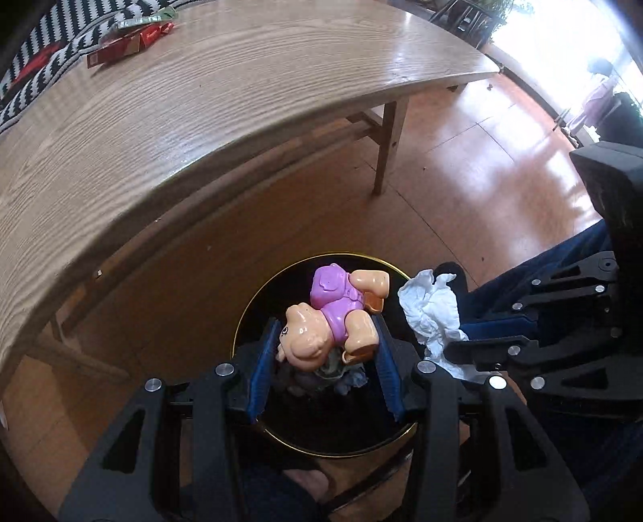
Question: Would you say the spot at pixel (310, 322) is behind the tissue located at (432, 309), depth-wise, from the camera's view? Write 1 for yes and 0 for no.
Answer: 0

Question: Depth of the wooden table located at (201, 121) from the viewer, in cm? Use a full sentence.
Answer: In this image, the depth of the wooden table located at (201, 121) is roughly 10.3 cm.

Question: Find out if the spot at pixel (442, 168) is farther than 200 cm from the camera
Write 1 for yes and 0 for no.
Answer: 0

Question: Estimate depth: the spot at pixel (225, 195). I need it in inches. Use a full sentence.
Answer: In this image, the depth of the spot at pixel (225, 195) is roughly 13.3 in.

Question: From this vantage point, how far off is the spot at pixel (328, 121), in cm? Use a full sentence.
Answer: The distance from the camera to the spot at pixel (328, 121) is 13.2 cm.

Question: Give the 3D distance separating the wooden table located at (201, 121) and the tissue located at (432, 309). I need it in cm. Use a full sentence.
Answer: The Euclidean distance from the wooden table located at (201, 121) to the tissue located at (432, 309) measures 17.2 cm.

